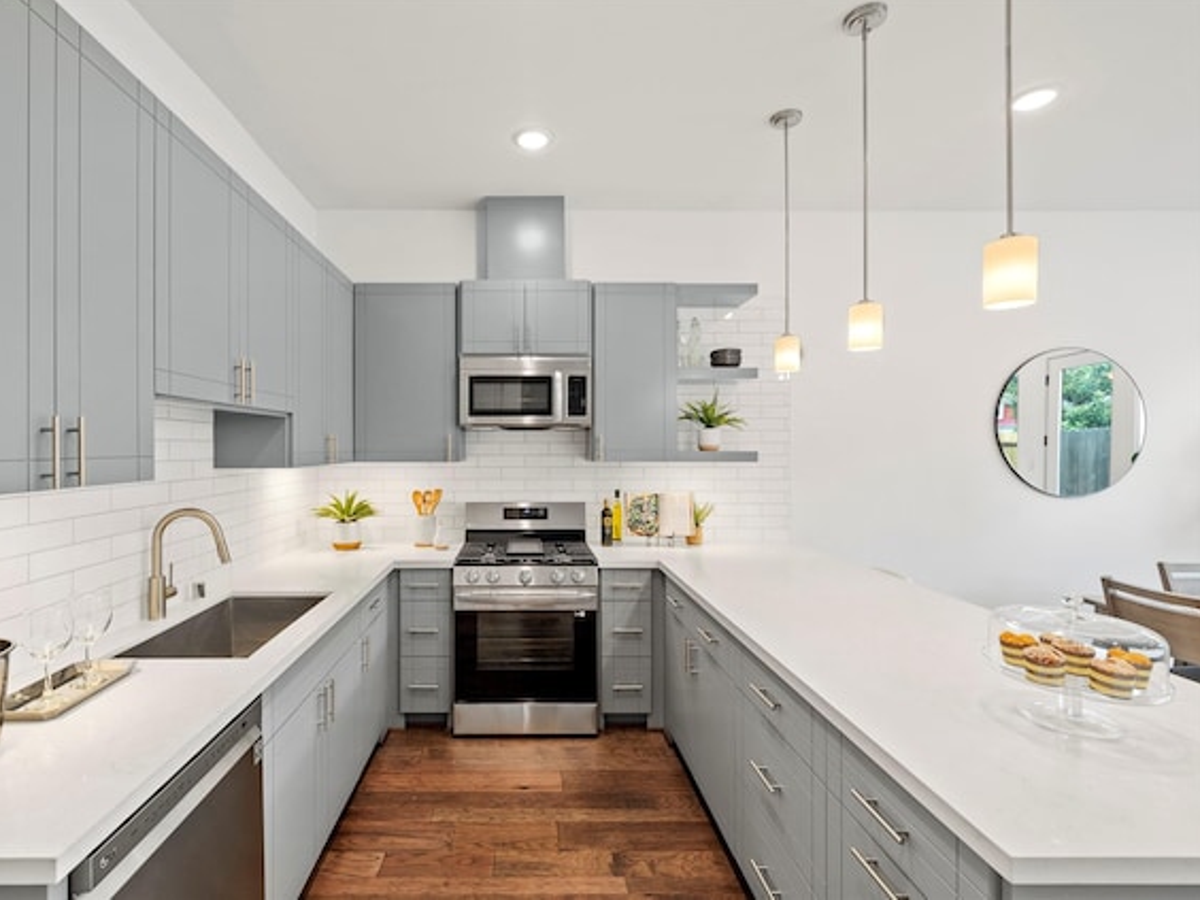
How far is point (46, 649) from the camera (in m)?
1.346
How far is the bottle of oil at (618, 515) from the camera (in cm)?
359.4
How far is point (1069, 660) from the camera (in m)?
1.267
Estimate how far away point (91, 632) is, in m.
1.414
